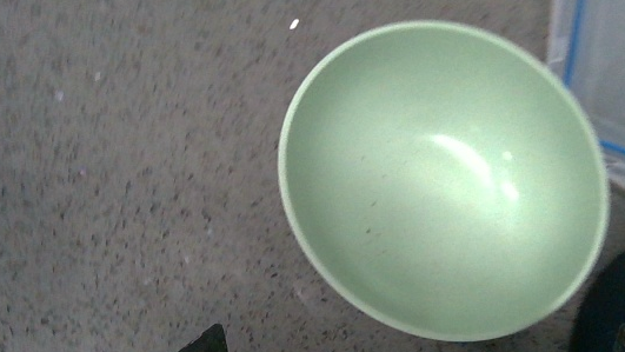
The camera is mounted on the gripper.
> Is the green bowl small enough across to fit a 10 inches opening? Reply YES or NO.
YES
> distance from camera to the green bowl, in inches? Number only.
9.1
